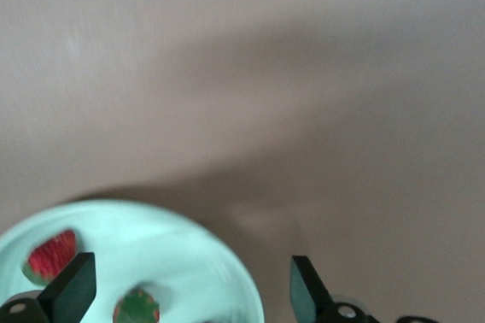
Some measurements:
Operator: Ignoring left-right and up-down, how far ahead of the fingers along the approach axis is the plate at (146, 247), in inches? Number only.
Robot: 2.7
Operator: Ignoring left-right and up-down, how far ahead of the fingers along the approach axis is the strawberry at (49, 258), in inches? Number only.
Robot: 1.8
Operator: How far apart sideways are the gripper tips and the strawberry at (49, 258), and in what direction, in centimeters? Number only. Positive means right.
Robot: -9.5
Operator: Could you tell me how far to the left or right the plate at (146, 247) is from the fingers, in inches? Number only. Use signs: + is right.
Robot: -1.5
